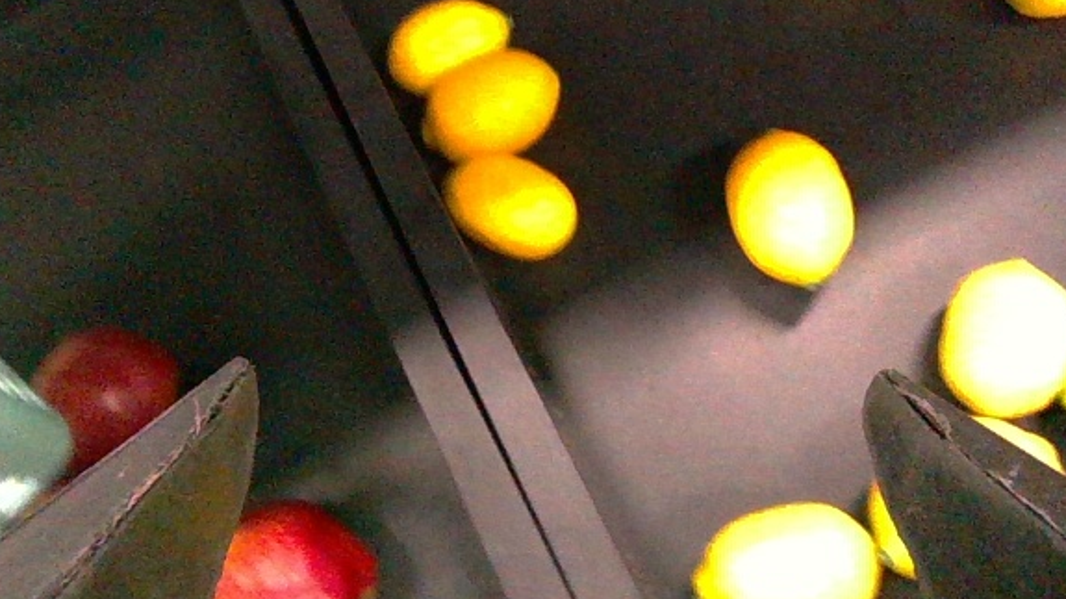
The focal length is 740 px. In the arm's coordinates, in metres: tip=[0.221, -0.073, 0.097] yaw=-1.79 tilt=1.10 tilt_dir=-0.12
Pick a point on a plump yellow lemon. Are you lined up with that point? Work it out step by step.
Plump yellow lemon: pixel (790, 204)
Spot straight below the gripper: (624, 595)
Gap right in the picture ≈ 0.101 m
Gap up in the picture ≈ 0.184 m
Picture right, in the arm's axes = (cos(yaw), sin(yaw)) = (cos(-1.79), sin(-1.79)) = (-0.217, -0.976)
Picture up, in the arm's axes = (-sin(yaw), cos(yaw)) = (0.976, -0.217)
Move = gap right × picture right + gap up × picture up = 0.101 × (-0.217, -0.976) + 0.184 × (0.976, -0.217) = (0.158, -0.139) m
Target = tip + move = (0.221, -0.073) + (0.158, -0.139) = (0.379, -0.212) m
Length of the move = √(0.158² + (-0.139)²) = 0.210 m
Lined up (within 0.02 m)? 0.210 ≥ 0.02, so no
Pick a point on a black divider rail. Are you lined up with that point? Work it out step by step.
Black divider rail: pixel (445, 331)
Spot straight below the gripper: (624, 595)
Gap right in the picture ≈ -0.085 m
Gap up in the picture ≈ 0.128 m
Picture right, in the arm's axes = (cos(yaw), sin(yaw)) = (cos(-1.79), sin(-1.79)) = (-0.217, -0.976)
Picture up, in the arm's axes = (-sin(yaw), cos(yaw)) = (0.976, -0.217)
Move = gap right × picture right + gap up × picture up = -0.085 × (-0.217, -0.976) + 0.128 × (0.976, -0.217) = (0.143, 0.055) m
Target = tip + move = (0.221, -0.073) + (0.143, 0.055) = (0.364, -0.018) m
Length of the move = √(0.143² + 0.055²) = 0.153 m
Lined up (within 0.02 m)? 0.153 ≥ 0.02, so no
